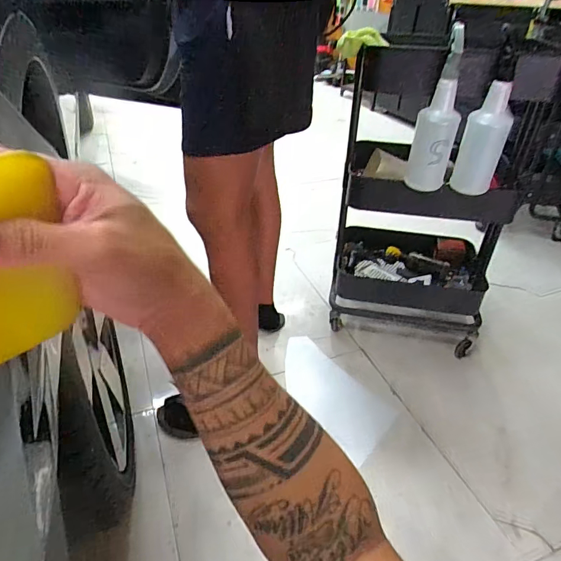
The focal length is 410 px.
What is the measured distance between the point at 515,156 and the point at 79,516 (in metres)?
1.24

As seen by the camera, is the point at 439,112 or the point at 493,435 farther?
the point at 493,435

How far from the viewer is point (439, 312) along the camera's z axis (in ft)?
4.14

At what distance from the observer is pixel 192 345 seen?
238mm

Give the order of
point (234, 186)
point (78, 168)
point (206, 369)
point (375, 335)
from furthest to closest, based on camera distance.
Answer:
point (375, 335) > point (234, 186) > point (206, 369) > point (78, 168)

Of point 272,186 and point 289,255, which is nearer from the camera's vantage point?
point 272,186

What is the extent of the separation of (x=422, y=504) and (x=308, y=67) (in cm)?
91.9

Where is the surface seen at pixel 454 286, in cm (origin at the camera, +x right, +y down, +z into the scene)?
(54.8, 2.0, 128.9)

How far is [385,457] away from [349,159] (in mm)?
752

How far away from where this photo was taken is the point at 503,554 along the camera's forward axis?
77.9cm

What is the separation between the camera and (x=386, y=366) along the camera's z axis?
3.854 feet

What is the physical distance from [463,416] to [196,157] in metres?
0.90

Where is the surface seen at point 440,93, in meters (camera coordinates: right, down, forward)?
(0.326, -0.380, 0.833)

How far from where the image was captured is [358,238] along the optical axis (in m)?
1.45

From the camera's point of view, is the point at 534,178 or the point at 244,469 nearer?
the point at 244,469

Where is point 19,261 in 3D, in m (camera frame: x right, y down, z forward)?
(-0.113, -0.008, 0.177)

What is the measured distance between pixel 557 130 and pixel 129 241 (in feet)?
6.33

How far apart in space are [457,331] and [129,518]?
97.7 cm

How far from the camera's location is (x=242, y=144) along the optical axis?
33.11 inches

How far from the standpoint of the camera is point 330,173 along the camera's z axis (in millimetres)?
1537

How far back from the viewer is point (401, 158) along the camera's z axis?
1.03m

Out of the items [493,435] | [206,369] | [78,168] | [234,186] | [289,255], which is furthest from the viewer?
[289,255]

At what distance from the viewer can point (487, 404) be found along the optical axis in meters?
1.05
